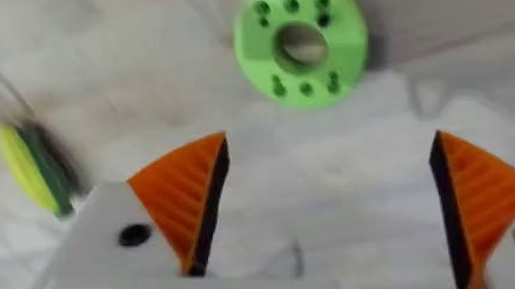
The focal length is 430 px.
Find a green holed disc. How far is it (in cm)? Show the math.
Position in the image: (301, 8)
Endpoints: (235, 41), (367, 41)
Size in the image = 367 − 235 = 132 px
True size ≈ 8.6 cm
Depth = focal length × true size ÷ size in the image = 430 × 8.6 ÷ 132 = 28.0 cm
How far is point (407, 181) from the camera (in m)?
0.352
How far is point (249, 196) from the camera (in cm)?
38.5
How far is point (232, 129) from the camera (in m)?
0.348
